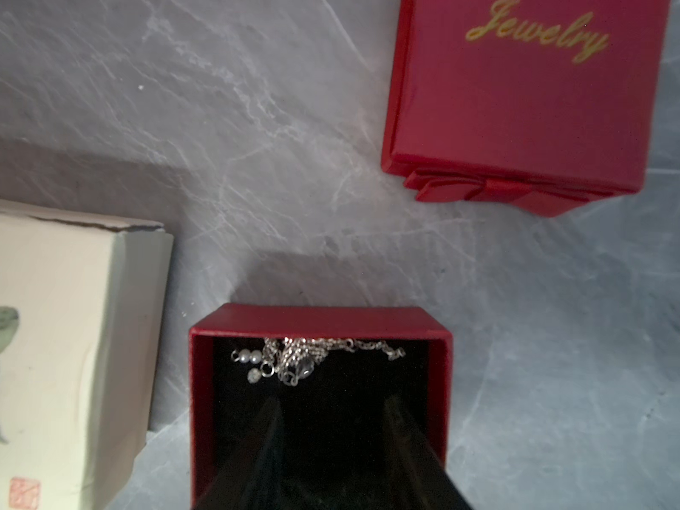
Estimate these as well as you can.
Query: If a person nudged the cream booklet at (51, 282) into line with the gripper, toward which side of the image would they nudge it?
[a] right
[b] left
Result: a
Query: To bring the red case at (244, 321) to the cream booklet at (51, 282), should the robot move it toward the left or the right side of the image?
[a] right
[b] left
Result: b
